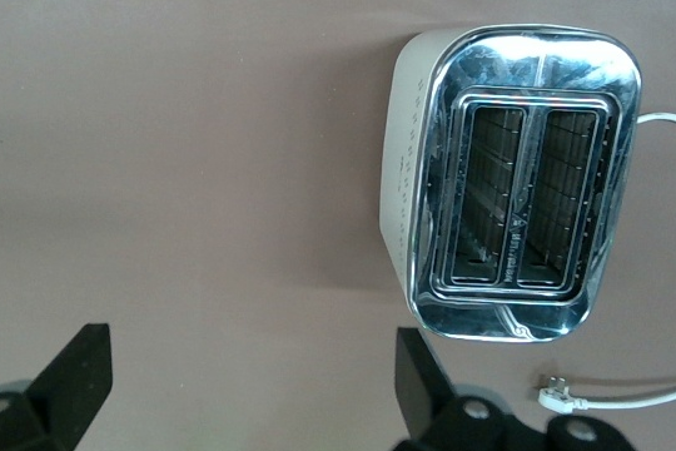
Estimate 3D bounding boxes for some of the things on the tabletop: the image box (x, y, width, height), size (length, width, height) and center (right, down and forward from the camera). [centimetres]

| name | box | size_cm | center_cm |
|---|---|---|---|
| white chrome toaster | [379, 25, 262, 317] | [24.0, 15.6, 18.1] | [12.6, -5.6, 45.6] |

